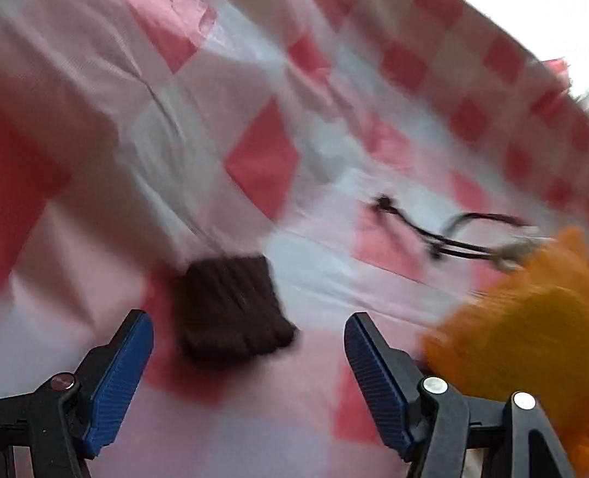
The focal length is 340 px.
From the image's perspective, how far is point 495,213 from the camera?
0.989ft

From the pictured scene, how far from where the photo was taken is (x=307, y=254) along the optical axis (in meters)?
0.18

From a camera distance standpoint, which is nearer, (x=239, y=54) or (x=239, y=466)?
(x=239, y=466)

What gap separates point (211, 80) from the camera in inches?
4.72

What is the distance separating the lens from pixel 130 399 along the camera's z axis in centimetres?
8.2

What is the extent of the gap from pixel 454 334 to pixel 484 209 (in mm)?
209

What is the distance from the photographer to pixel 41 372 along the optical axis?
80 millimetres

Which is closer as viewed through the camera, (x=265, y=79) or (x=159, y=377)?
(x=159, y=377)

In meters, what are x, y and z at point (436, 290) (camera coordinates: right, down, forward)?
(0.095, 0.035, 0.208)

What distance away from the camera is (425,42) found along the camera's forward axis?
11.60 inches

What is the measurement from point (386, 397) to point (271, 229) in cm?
12.1

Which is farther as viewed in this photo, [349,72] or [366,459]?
[349,72]

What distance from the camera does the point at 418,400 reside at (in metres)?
0.07

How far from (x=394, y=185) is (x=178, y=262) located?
7.08 inches

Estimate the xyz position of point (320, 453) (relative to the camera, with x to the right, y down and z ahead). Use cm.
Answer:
(1.5, 9.5, 12.8)

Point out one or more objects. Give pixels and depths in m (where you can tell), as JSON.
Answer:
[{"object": "black cord", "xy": [432, 239]}, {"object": "red-and-white checked cloth", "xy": [34, 156], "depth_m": 0.071}, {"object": "orange mesh pouch", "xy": [532, 336]}]

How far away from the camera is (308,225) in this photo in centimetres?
19.5

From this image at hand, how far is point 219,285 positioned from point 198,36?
98 mm
